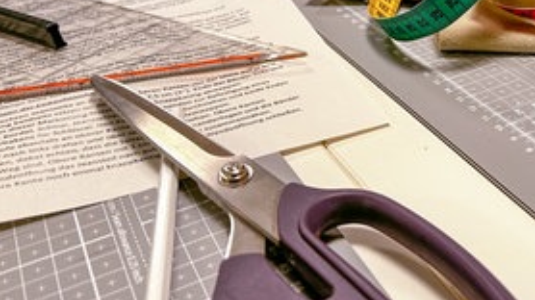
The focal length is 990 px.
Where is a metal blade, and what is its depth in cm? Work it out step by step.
Pixel: (201, 158)
Edges: (91, 77), (278, 231)
Size in the image = √((278 - 91)² + (231 - 77)²) = 242 px
Real size ≈ 11.0 cm
Depth = focal length · real size / size in the image = 990 · 11.0 / 242 = 45.0 cm
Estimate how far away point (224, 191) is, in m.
0.436
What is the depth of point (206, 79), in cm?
53.9
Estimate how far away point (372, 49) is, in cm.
58.2
